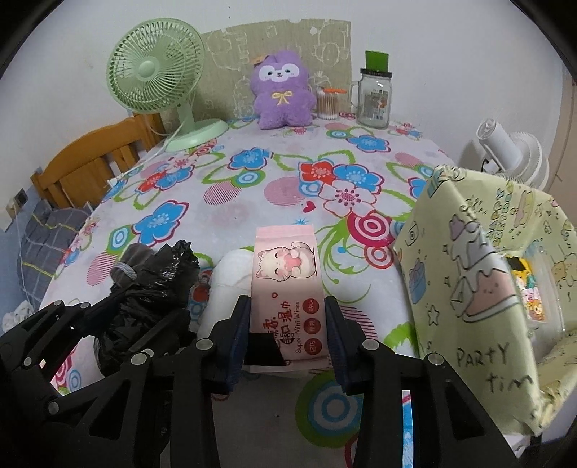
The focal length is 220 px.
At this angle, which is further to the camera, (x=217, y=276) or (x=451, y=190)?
(x=217, y=276)

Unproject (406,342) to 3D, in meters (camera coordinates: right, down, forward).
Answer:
(0.089, 0.071, 0.137)

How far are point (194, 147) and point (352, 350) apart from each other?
0.491m

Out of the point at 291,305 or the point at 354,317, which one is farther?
the point at 354,317

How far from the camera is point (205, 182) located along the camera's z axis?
30.6 cm

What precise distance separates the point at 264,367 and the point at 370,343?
55 mm

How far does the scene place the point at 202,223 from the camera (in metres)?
0.244

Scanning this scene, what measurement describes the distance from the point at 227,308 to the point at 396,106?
661mm

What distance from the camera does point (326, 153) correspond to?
334mm

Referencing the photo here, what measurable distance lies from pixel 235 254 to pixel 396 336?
0.136 m

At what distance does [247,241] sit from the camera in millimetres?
219

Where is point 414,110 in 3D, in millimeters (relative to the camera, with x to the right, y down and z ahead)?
(377, -401, 483)

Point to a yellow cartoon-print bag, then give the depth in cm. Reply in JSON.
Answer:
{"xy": [469, 288], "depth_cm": 7.7}

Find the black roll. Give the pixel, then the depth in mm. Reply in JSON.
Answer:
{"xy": [144, 298], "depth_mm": 115}

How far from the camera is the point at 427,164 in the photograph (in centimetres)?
30.5

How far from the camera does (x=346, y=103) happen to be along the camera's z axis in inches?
19.29

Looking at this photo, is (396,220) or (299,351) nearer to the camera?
(299,351)

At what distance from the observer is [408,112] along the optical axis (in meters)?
0.491

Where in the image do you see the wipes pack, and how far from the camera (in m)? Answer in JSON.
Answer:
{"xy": [285, 285], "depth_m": 0.119}

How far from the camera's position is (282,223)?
0.231 m
